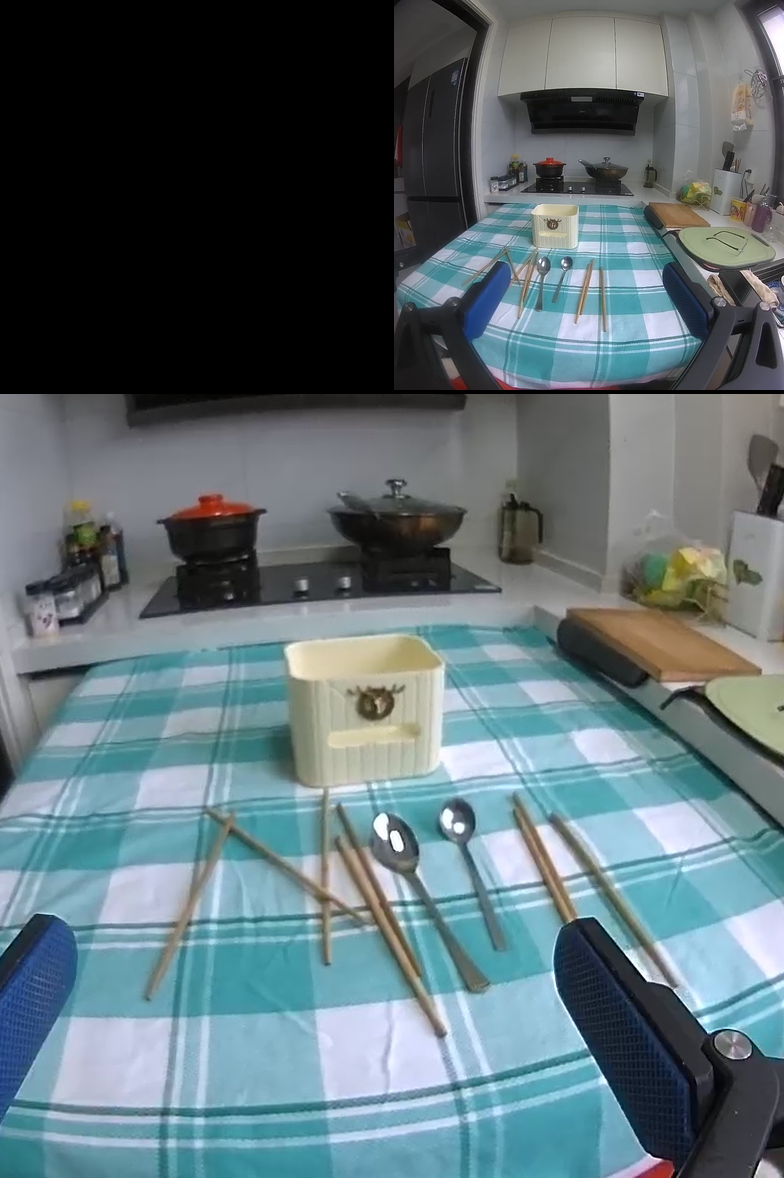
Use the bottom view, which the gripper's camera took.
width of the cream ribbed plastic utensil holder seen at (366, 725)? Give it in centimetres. Approx. 16.0 cm.
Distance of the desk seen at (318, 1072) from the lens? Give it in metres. Approx. 0.316 m.
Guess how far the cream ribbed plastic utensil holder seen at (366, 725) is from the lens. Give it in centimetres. Approx. 58.2 cm.
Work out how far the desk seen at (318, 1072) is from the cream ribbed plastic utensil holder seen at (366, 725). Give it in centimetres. Approx. 35.4 cm.
